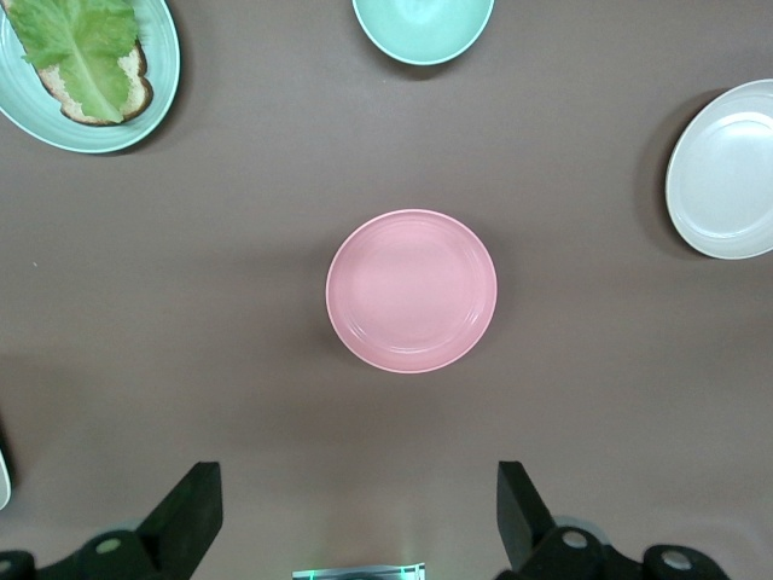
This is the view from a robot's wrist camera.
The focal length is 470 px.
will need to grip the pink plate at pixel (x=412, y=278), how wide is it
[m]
0.197
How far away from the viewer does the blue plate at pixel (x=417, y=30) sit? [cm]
47.4
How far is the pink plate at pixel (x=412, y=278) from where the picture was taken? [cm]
56.1
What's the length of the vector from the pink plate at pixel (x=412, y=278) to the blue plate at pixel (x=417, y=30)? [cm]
26.4
